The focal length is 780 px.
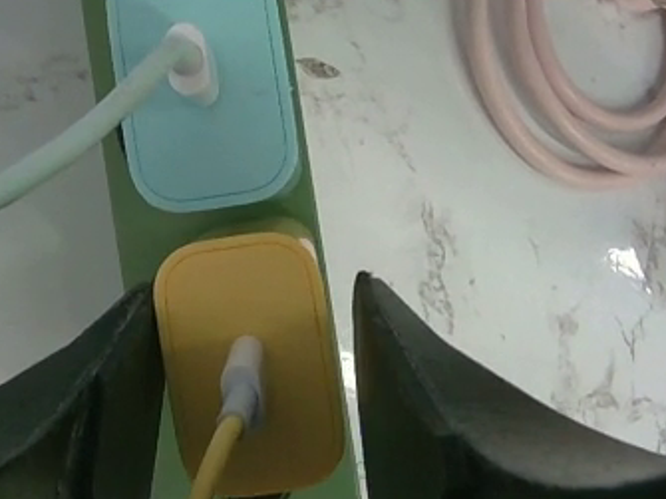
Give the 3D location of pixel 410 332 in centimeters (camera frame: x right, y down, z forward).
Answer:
(1.1, 1.2, 11.4)

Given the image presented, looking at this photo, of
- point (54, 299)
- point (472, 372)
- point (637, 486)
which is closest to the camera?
point (637, 486)

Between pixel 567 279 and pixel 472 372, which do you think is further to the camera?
pixel 567 279

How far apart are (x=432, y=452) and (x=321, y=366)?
49 mm

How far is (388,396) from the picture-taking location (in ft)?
0.348

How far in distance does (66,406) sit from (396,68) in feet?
0.591

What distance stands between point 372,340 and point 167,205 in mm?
38

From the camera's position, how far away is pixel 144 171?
0.120 metres

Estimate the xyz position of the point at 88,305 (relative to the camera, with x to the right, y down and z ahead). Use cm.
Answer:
(-6.2, 1.4, 19.4)

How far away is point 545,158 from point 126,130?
17.5cm

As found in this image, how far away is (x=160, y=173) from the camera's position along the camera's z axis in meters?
0.120

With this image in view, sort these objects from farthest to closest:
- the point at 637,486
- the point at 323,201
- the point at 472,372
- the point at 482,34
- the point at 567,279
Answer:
the point at 567,279 > the point at 482,34 > the point at 323,201 > the point at 472,372 > the point at 637,486

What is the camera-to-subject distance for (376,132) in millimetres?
237

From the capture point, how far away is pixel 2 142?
185mm

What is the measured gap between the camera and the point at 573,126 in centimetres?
26.1

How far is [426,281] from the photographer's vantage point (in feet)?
0.797

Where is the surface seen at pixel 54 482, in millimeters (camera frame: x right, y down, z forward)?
(-25, 21, 70)

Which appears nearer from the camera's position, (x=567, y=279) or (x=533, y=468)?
(x=533, y=468)

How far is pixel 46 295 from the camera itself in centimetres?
18.9

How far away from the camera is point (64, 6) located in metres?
0.193

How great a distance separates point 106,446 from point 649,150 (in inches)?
9.79

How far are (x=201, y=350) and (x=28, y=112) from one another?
9.6 cm

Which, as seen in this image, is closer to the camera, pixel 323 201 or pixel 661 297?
pixel 323 201
